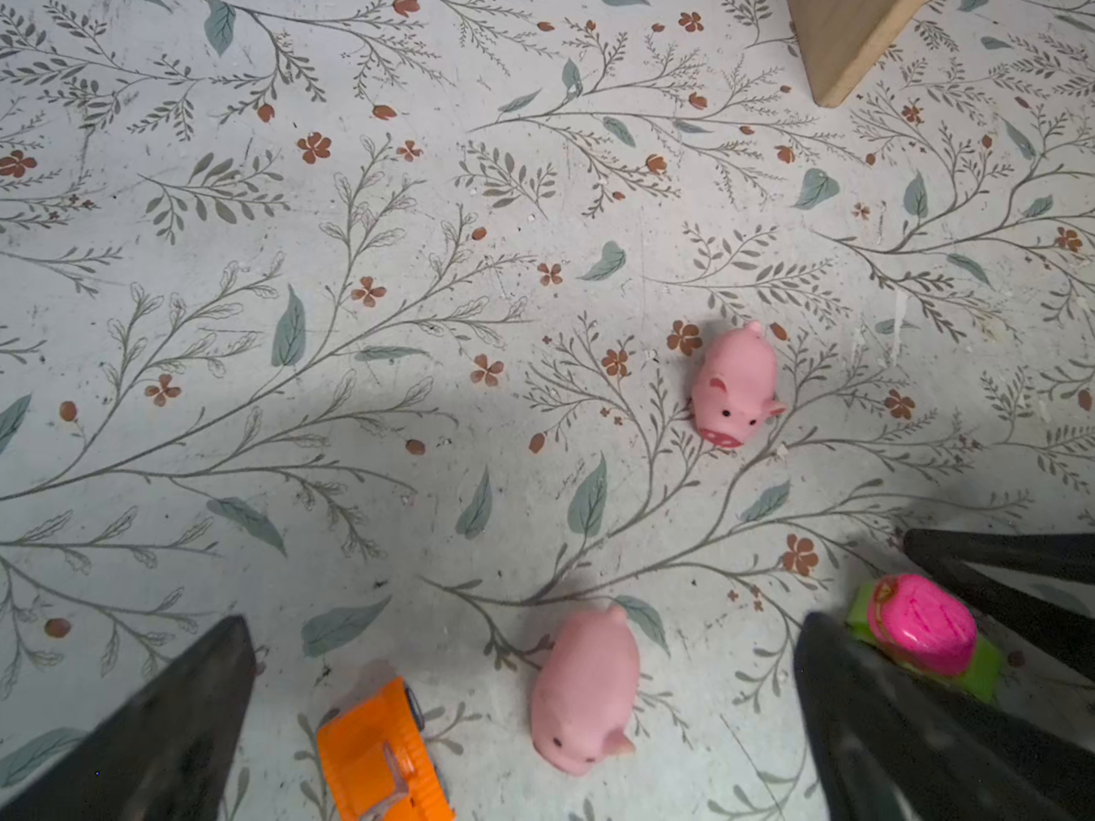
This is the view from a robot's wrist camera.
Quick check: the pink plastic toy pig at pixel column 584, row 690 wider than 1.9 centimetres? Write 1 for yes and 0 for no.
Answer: 1
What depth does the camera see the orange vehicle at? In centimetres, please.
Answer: Roughly 15.2 centimetres
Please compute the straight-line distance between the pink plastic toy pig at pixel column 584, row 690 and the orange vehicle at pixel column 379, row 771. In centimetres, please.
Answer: Roughly 6.4 centimetres
